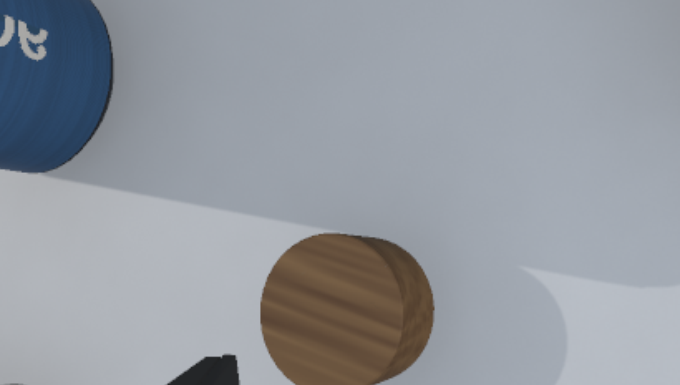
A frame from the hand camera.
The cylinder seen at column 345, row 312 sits 152mm from the camera.
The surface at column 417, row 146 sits 172mm from the camera.
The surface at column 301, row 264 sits 160mm from the camera.
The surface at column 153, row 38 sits 223mm from the camera.
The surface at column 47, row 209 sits 239mm from the camera.
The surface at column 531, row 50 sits 159mm from the camera.
